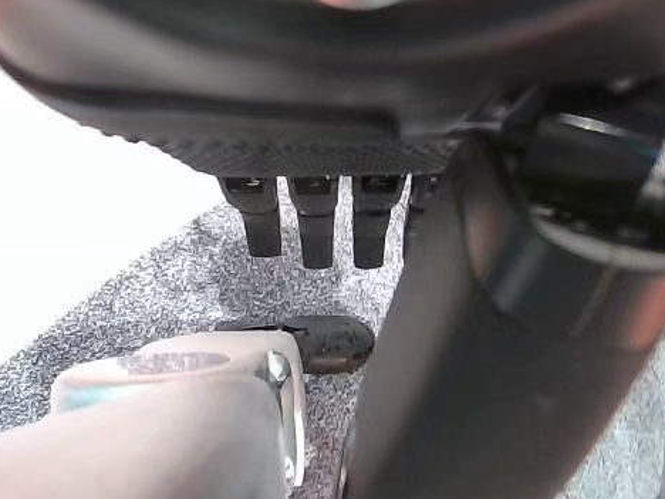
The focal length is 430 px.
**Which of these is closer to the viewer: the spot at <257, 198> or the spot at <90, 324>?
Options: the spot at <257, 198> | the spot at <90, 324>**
the spot at <257, 198>

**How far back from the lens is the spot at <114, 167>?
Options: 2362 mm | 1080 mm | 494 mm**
494 mm

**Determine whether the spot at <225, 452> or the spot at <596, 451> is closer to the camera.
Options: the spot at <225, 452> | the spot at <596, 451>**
the spot at <225, 452>

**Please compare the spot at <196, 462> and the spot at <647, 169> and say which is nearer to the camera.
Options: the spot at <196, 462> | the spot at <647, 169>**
the spot at <647, 169>

